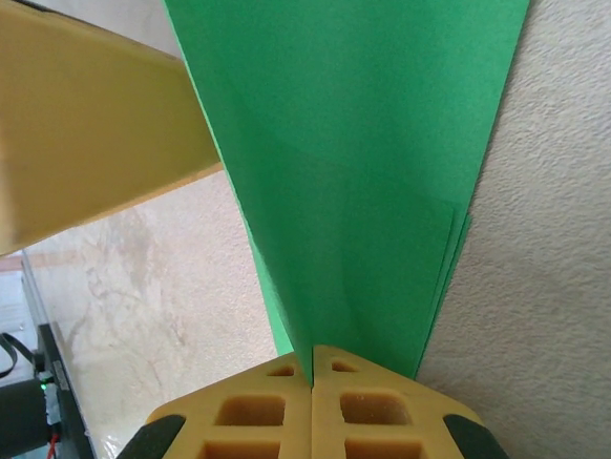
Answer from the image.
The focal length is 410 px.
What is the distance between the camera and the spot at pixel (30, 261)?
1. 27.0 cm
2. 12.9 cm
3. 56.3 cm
3
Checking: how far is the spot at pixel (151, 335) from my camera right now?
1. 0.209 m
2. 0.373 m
1
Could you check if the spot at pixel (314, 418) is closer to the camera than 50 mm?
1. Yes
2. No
2
